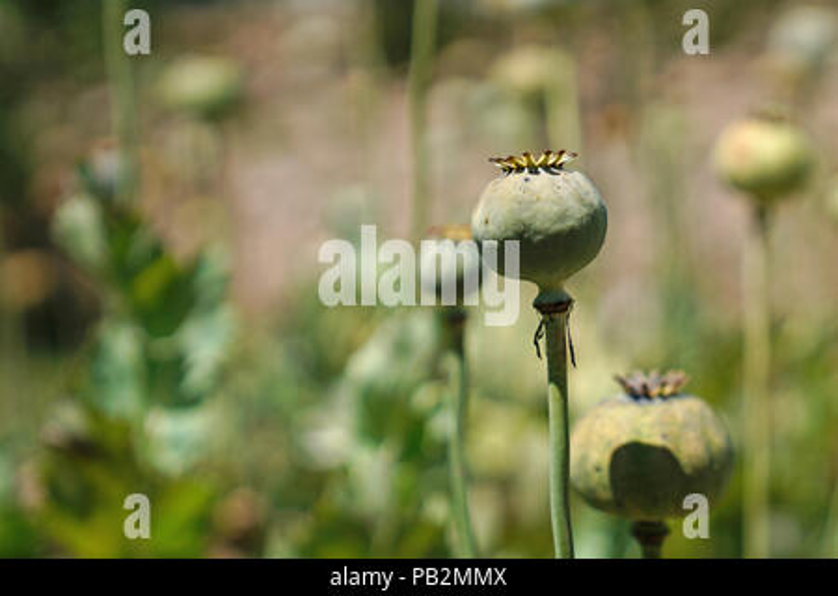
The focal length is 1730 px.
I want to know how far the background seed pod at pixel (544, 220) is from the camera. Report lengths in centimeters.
The background seed pod at pixel (544, 220) sits about 50.2 cm away.
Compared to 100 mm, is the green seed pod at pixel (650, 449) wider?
no
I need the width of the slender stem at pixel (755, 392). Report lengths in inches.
About 0.4 in across.
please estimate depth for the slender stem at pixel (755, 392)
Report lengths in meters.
Maybe 0.800 m.
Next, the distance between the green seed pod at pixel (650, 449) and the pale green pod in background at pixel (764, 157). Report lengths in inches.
~10.0 in
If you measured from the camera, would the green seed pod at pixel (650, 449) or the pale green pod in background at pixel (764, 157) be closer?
The green seed pod, by the look of it.
